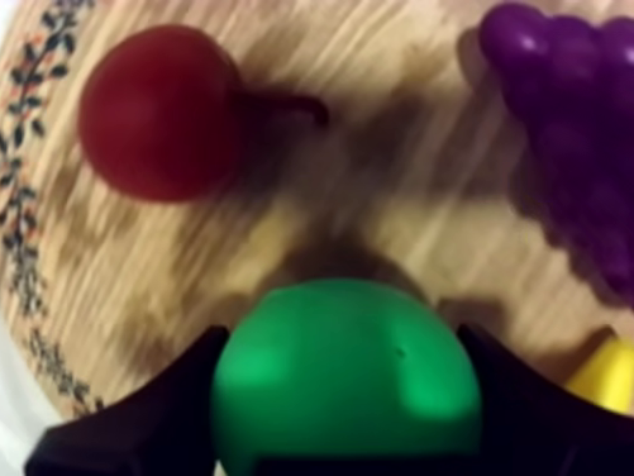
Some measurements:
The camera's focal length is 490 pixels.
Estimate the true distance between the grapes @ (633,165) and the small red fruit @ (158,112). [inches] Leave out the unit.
4
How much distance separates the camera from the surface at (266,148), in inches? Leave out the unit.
6
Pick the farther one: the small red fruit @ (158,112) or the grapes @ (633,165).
small red fruit
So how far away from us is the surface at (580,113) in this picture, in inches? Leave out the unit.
4
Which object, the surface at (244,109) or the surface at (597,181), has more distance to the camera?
surface at (244,109)
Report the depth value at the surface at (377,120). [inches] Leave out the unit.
6
